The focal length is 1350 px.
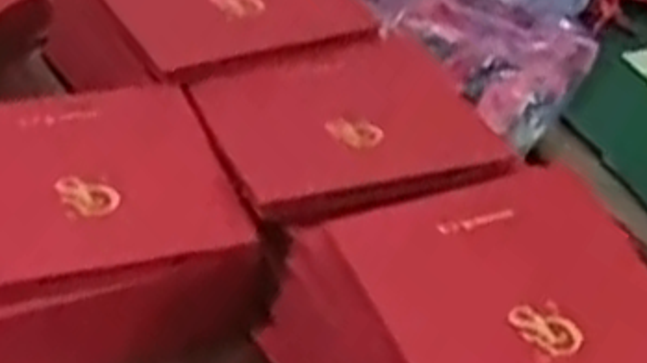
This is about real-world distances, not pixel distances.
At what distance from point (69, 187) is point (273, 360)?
0.427 ft

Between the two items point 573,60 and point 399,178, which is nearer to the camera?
point 399,178

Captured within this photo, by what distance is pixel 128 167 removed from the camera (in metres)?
0.675

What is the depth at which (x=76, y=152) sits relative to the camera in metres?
0.687

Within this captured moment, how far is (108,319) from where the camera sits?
0.673 meters

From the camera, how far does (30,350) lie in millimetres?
681

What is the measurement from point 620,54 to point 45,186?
1.364 ft

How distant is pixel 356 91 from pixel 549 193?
0.136 meters

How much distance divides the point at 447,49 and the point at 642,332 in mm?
283

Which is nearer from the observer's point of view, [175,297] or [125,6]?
[175,297]

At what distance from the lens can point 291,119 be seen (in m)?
0.721

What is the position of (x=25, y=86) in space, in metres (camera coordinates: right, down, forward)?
(-0.187, -0.060, 0.852)

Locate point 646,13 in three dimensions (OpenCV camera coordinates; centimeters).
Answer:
(22.4, -11.6, 93.0)

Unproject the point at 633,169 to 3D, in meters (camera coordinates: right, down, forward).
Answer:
(0.196, -0.008, 0.849)

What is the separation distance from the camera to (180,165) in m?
0.681

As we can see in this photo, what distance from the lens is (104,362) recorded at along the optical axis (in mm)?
683

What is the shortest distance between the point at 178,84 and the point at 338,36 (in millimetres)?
114

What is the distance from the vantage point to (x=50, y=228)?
2.122 ft

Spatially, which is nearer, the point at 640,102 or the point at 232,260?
the point at 232,260

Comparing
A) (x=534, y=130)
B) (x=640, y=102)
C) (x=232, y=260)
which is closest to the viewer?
(x=232, y=260)

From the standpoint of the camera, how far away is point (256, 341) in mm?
659

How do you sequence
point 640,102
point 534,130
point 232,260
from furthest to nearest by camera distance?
1. point 640,102
2. point 534,130
3. point 232,260

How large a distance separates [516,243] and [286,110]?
162mm
